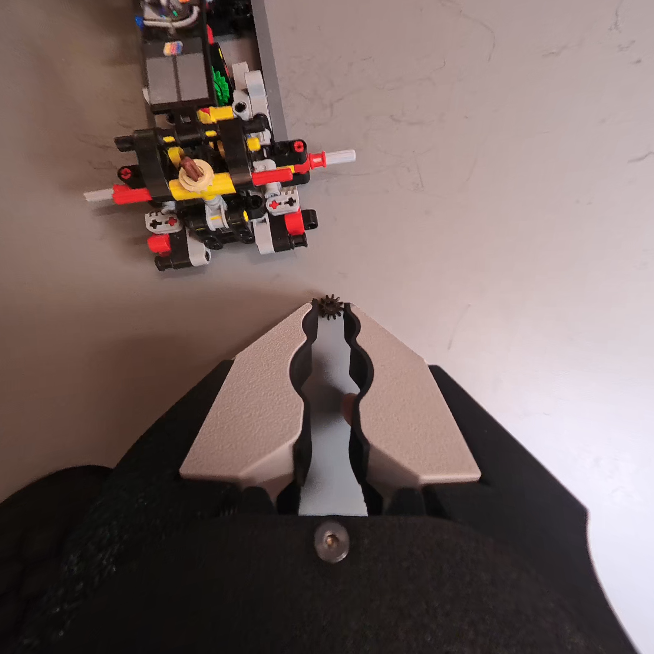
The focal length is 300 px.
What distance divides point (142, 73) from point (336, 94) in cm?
11.3

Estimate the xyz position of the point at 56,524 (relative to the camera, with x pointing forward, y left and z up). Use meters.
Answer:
(0.133, 0.120, -0.088)

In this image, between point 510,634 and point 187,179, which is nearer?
point 510,634

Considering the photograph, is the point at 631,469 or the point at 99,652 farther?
the point at 631,469

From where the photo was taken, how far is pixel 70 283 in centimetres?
16.4

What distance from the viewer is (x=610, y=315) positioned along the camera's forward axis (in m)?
0.158

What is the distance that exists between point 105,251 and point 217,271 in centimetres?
6.2

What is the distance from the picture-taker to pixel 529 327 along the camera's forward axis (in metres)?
0.158

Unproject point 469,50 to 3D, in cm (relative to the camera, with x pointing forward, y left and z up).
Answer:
(17.7, -8.3, 16.2)

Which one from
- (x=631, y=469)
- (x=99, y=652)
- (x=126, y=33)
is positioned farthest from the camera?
(x=126, y=33)

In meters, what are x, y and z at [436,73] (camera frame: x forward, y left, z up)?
(0.176, -0.063, 0.147)

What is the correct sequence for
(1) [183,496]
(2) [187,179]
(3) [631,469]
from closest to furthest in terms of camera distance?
(1) [183,496], (2) [187,179], (3) [631,469]

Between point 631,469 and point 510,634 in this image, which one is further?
point 631,469

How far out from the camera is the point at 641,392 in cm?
15.3

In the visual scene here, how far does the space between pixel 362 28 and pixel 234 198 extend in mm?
140

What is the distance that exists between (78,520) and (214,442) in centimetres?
12.1

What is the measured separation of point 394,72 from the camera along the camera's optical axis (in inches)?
6.93

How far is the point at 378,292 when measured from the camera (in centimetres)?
16.2

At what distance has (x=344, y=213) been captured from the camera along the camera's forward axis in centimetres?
16.7

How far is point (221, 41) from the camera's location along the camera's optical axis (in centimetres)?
18.0

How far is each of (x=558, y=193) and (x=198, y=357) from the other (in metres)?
0.218

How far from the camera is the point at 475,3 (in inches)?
7.10

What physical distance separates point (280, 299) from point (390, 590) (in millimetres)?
135
